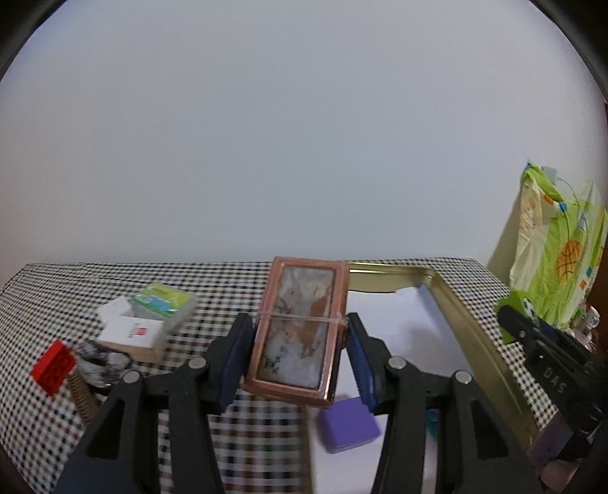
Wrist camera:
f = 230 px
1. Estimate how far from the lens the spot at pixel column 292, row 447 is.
132 millimetres
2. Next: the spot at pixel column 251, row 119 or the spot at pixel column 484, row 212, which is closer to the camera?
The spot at pixel column 251, row 119
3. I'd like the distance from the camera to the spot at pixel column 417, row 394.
58 millimetres
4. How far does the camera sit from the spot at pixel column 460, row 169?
358 millimetres
